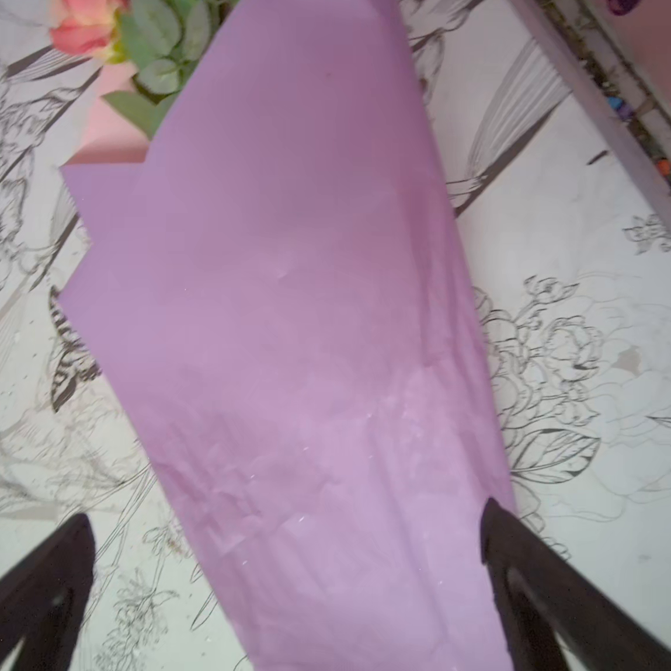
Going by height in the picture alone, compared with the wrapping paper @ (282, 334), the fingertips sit lower.
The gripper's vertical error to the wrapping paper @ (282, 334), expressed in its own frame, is 0.026 metres down.
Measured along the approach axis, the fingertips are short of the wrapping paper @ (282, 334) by 0.137 metres.
